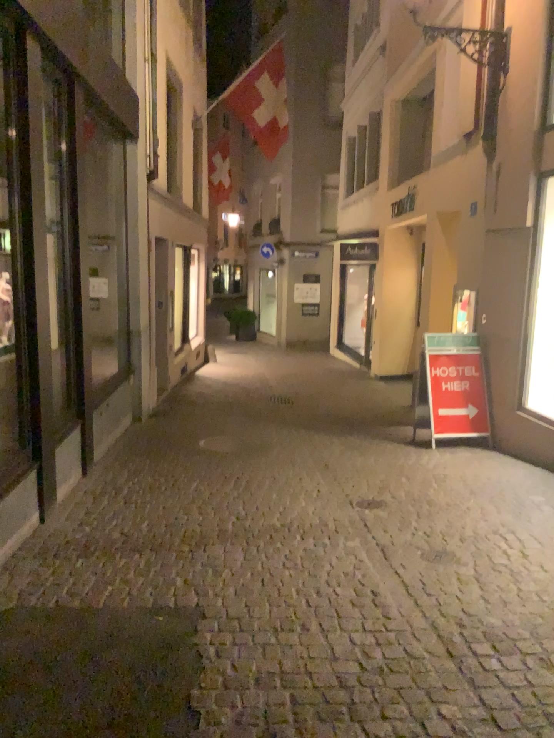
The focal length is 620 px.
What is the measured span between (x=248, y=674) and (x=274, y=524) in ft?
5.48

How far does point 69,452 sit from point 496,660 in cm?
333

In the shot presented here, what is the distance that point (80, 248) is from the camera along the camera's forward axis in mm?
4859

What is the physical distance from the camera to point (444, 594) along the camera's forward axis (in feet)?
10.5

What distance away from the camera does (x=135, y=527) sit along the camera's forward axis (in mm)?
3918

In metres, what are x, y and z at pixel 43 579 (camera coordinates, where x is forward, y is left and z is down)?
(3.17, 1.20, 1.12)

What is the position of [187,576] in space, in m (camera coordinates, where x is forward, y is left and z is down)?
(3.27, 0.47, 1.14)

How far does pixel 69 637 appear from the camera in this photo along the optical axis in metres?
2.65

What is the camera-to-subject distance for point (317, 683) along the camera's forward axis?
2396 millimetres

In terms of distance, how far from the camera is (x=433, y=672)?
8.23 ft

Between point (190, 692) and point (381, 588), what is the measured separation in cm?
127

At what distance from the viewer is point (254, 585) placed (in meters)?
3.21

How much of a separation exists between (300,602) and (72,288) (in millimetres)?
2969

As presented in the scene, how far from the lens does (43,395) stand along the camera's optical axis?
13.2 ft

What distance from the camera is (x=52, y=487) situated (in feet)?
14.0

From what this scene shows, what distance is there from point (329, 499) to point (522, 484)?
1.59 metres

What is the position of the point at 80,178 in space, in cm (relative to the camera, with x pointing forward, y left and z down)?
(485, 153, -143)
